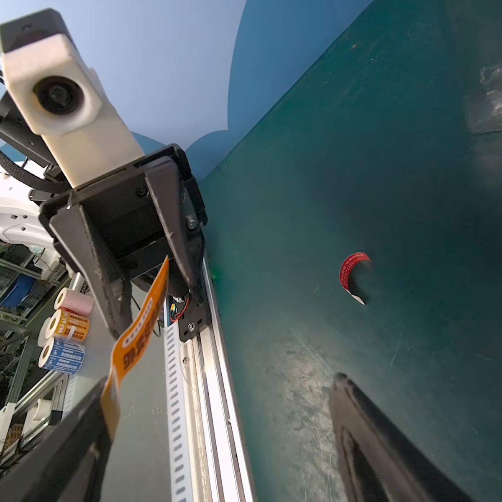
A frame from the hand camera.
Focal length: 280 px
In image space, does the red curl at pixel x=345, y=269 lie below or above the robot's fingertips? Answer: above
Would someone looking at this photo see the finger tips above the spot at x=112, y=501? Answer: yes
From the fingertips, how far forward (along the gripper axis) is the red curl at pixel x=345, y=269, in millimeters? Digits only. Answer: 228
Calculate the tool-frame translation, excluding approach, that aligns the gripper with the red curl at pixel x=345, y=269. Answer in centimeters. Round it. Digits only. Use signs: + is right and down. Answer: [+15, +10]
